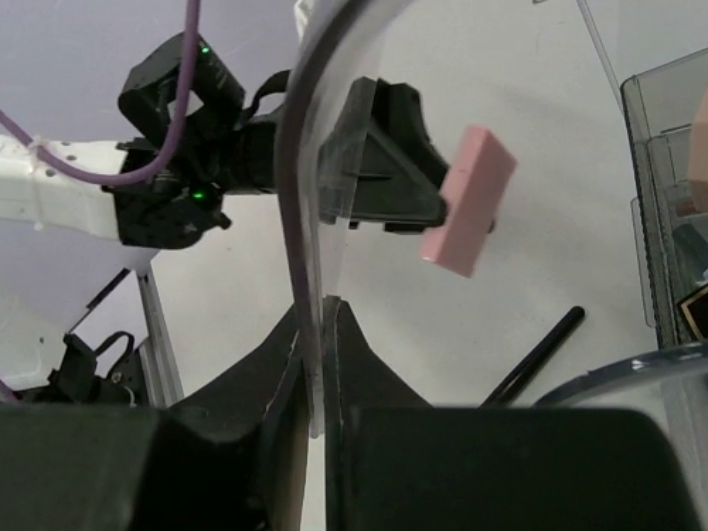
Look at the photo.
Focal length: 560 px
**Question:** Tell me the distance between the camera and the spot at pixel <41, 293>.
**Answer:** 35.5 in

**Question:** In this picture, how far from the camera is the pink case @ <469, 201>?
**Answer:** 11.8 in

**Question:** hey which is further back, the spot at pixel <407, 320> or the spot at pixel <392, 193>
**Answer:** The spot at pixel <407, 320>

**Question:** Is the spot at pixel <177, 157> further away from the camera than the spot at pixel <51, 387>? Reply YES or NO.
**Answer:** NO

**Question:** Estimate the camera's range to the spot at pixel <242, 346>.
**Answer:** 25.5 in

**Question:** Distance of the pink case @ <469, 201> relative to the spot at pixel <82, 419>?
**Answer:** 11.1 in

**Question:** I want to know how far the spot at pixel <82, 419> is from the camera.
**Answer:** 1.3 in

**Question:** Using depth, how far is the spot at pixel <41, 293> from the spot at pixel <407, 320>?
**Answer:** 26.7 in

